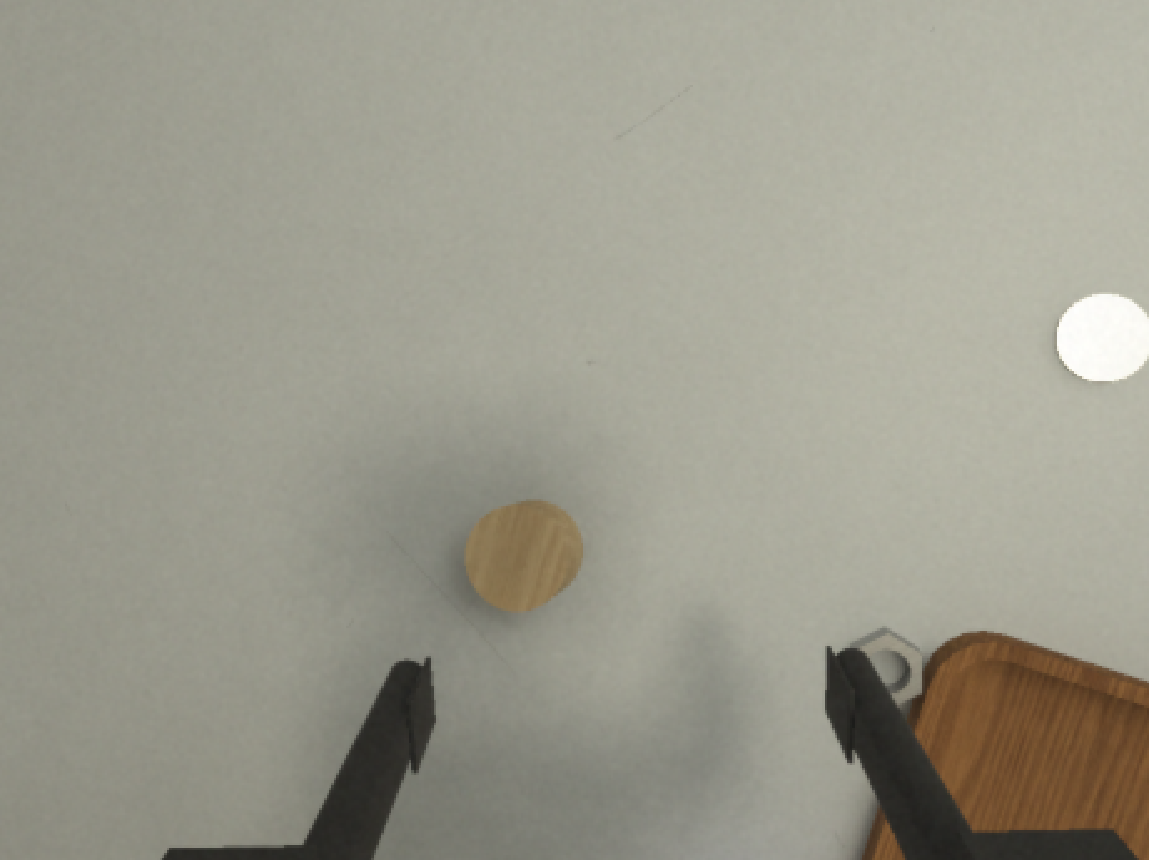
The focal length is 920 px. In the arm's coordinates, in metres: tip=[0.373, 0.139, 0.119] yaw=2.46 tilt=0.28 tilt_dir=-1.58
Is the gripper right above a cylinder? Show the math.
Cylinder: at (524, 554)
Spot straight below the gripper: (701, 565)
Error right in the picture ≈ -0.051 m
Error up in the picture ≈ 0.006 m
Picture right, in the arm's axes = (cos(yaw), sin(yaw)) = (cos(2.46), sin(2.46)) = (-0.777, 0.630)
Picture up, in the arm's axes = (-sin(yaw), cos(yaw)) = (-0.630, -0.777)
Move = error right × picture right + error up × picture up = -0.051 × (-0.777, 0.630) + 0.006 × (-0.630, -0.777) = (0.036, -0.037) m
Target = tip + move = (0.373, 0.139) + (0.036, -0.037) = (0.409, 0.102) m
Length of the move = √(0.036² + (-0.037)²) = 0.052 m
Lined up (within 0.02 m)? 0.052 ≥ 0.02, so no
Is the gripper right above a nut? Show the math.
Nut: at (910, 654)
Spot straight below the gripper: (701, 565)
Error right in the picture ≈ 0.060 m
Error up in the picture ≈ -0.025 m
Picture right, in the arm's axes = (cos(yaw), sin(yaw)) = (cos(2.46), sin(2.46)) = (-0.777, 0.630)
Picture up, in the arm's axes = (-sin(yaw), cos(yaw)) = (-0.630, -0.777)
Move = error right × picture right + error up × picture up = 0.060 × (-0.777, 0.630) + (-0.025) × (-0.630, -0.777) = (-0.031, 0.057) m
Target = tip + move = (0.373, 0.139) + (-0.031, 0.057) = (0.342, 0.196) m
Length of the move = √((-0.031)² + 0.057²) = 0.065 m
Lined up (within 0.02 m)? 0.065 ≥ 0.02, so no
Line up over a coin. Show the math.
Coin: at (1102, 337)
Spot straight below the gripper: (701, 565)
Error right in the picture ≈ 0.117 m
Error up in the picture ≈ 0.065 m
Picture right, in the arm's axes = (cos(yaw), sin(yaw)) = (cos(2.46), sin(2.46)) = (-0.777, 0.630)
Picture up, in the arm's axes = (-sin(yaw), cos(yaw)) = (-0.630, -0.777)
Move = error right × picture right + error up × picture up = 0.117 × (-0.777, 0.630) + 0.065 × (-0.630, -0.777) = (-0.132, 0.023) m
Target = tip + move = (0.373, 0.139) + (-0.132, 0.023) = (0.241, 0.162) m
Length of the move = √((-0.132)² + 0.023²) = 0.134 m
Lined up to begin with (within 0.02 m)? 0.134 ≥ 0.02, so no
